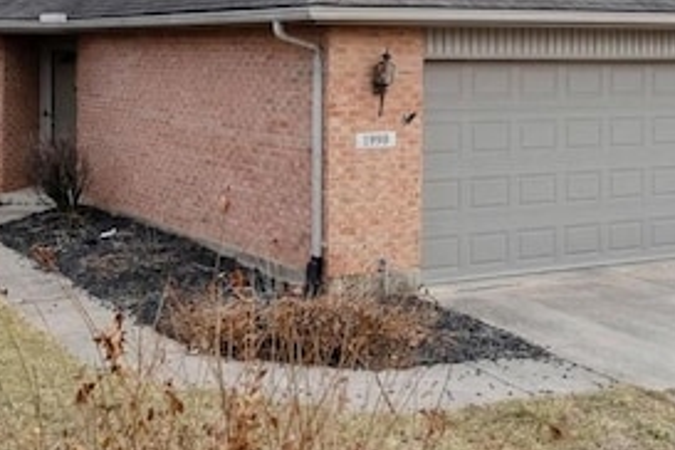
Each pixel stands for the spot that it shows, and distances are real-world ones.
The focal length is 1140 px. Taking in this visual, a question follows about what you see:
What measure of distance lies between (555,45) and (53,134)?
9187 mm

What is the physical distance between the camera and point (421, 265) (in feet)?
36.5

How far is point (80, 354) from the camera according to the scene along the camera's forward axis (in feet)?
29.3

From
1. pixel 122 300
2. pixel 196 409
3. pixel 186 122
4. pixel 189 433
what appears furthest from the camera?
pixel 186 122

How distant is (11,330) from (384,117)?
3805 millimetres

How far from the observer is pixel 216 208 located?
12657 millimetres

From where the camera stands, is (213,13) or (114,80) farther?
(114,80)

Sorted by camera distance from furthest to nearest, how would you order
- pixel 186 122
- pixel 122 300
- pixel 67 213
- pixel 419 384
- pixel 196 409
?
pixel 67 213
pixel 186 122
pixel 122 300
pixel 419 384
pixel 196 409

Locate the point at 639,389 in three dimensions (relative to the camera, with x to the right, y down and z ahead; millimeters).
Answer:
(2106, 1138, 8074)

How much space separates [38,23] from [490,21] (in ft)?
26.2

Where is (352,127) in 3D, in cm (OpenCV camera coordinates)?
(14, -90, 1041)

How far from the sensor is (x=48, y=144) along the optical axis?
52.7 ft

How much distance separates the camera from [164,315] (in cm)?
992

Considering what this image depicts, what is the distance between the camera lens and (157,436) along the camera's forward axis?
380cm

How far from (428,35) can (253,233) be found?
275cm

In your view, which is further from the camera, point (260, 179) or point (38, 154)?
point (38, 154)

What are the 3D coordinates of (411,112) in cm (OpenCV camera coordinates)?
(70, -107, 1074)

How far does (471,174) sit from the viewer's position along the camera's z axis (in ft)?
37.2

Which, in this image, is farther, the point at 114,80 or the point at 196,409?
the point at 114,80

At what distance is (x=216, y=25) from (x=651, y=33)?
15.3 feet

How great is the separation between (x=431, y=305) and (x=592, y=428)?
10.7 ft

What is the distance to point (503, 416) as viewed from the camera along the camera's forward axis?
741 centimetres

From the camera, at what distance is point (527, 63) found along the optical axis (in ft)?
37.8
